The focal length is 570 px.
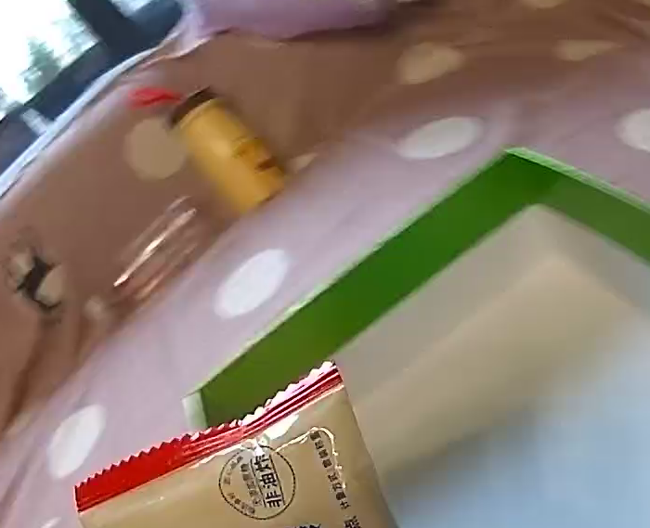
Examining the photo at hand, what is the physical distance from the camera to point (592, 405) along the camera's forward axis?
8.68 inches

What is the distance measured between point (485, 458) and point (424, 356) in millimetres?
76

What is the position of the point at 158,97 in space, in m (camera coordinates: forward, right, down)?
(0.578, -0.171, -0.184)

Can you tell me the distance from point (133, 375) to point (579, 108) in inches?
16.93

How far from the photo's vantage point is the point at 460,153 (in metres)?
0.439

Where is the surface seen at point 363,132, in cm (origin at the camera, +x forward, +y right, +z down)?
(56.3, 3.8, -13.3)

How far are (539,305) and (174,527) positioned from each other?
0.226 metres

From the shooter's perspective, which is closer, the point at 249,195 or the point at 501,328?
the point at 501,328

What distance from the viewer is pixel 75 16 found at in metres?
1.121

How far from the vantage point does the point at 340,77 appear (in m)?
0.603

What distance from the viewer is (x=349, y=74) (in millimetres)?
606

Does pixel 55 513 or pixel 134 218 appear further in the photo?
pixel 134 218

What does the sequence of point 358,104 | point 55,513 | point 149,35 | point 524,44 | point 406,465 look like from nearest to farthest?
1. point 406,465
2. point 55,513
3. point 524,44
4. point 358,104
5. point 149,35

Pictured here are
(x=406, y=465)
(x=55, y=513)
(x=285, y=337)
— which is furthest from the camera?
(x=55, y=513)

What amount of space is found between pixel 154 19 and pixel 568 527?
1299 millimetres

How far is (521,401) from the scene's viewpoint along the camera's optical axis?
0.244m

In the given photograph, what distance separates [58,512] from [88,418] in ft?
0.310

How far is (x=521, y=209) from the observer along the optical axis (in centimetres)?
28.1

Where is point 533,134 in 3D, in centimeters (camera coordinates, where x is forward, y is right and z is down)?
(41.5, 15.7, -10.6)

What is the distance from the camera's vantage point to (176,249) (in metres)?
0.583

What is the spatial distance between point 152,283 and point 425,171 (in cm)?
30.4

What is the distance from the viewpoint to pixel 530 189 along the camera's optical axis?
27.5cm

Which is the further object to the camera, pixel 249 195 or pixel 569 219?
pixel 249 195
